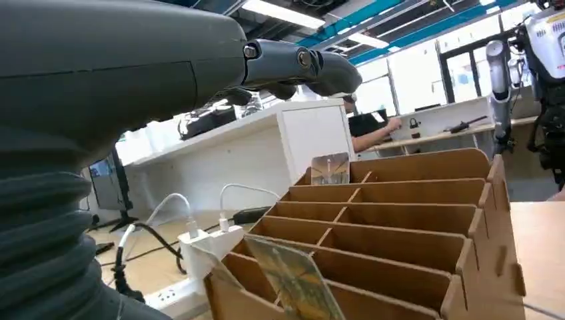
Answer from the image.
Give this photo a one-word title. Sorting
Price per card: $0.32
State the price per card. $0.32
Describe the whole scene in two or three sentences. A dark robotic hand reaches over a brown divided organizer with cards standing in some of its slots. White plugs and cables sit on the table beside it. Behind are a white partition, a partly hidden person, another robot at the right and large bright windows.
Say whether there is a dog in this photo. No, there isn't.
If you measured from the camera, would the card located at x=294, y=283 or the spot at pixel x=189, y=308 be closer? card located at x=294, y=283
